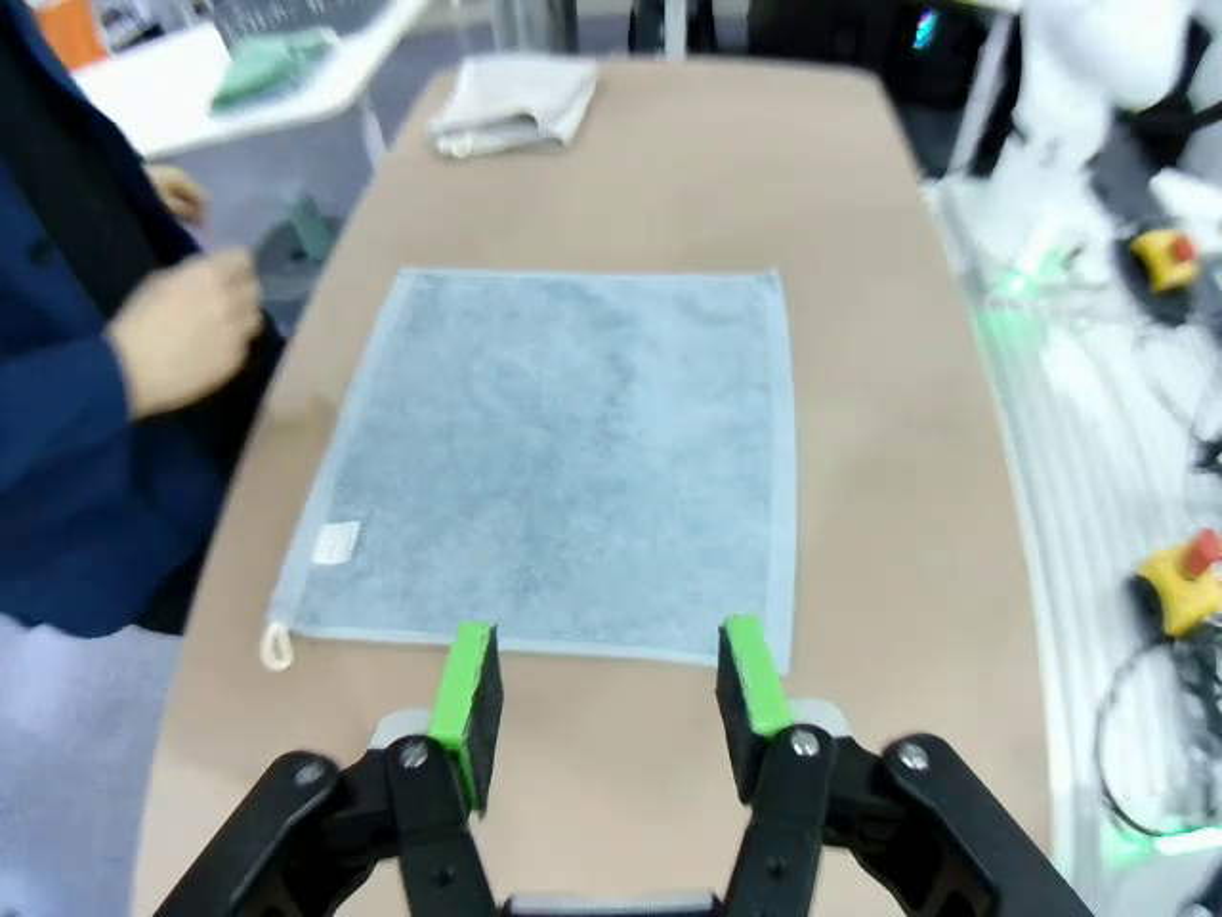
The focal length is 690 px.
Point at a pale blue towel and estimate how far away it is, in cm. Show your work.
Position in the image: (573, 459)
Opposite edges: (331, 442), (794, 474)
Apparent span = √((794 - 331)² + (474 - 442)²) = 464 px
Actual span ≈ 34.8 cm
Depth = focal length · actual span / apparent span = 690 · 34.8 / 464 = 51.7 cm
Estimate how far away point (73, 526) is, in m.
0.405
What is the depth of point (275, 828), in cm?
8.1
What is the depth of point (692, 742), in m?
0.383
